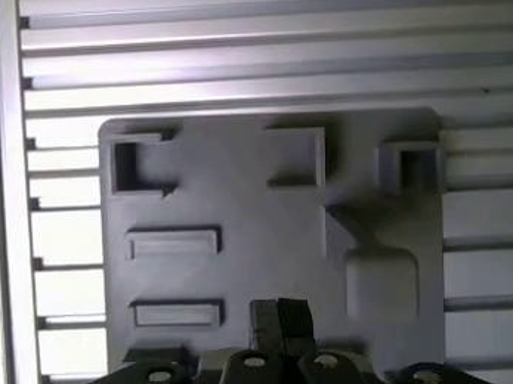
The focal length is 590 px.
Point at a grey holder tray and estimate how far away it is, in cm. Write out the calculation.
Location: (246, 228)
Edge pixels: (103, 249), (442, 238)
Span in pixels = √((442 − 103)² + (249 − 238)²) = 339 px
Real span ≈ 21.5 cm
Depth = focal length × real span / span in pixels = 590 × 21.5 / 339 = 37.4 cm
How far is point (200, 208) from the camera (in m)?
0.372
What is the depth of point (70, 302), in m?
0.384
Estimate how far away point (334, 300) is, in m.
0.372
